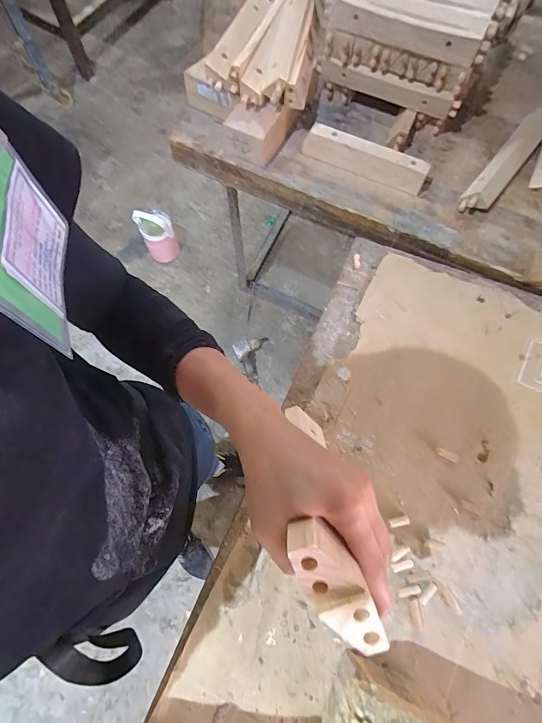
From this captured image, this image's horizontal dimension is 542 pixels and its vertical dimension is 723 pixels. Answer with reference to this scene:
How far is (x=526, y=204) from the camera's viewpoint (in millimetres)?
698

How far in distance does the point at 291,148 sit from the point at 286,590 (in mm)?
771

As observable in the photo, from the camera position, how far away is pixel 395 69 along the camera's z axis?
69.0 cm

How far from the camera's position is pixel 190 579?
1.118 meters

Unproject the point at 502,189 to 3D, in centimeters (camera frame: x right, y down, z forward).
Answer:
(40.2, -29.4, 68.8)

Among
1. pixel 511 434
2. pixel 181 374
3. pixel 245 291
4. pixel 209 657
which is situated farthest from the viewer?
pixel 245 291

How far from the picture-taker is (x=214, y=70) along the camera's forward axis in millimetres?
701

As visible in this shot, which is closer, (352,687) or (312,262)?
(352,687)

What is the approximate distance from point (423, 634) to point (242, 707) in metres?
0.247

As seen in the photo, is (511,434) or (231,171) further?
(231,171)

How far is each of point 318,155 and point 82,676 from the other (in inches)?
33.84

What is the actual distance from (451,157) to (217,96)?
456 mm

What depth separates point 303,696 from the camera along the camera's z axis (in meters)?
0.420

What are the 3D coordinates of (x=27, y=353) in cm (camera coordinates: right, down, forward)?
(-12.1, -0.3, 17.8)

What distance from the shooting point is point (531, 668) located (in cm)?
43.6

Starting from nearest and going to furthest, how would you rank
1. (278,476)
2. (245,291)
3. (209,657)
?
1. (278,476)
2. (209,657)
3. (245,291)

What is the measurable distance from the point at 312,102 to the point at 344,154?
0.678 ft

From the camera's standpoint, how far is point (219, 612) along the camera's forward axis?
1.490 ft

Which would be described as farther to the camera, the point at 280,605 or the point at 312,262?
the point at 312,262

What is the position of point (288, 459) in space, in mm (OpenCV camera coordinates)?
(11, 68, 242)

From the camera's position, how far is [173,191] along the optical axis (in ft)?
5.581

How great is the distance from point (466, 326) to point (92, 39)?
2493 millimetres

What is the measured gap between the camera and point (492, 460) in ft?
1.745
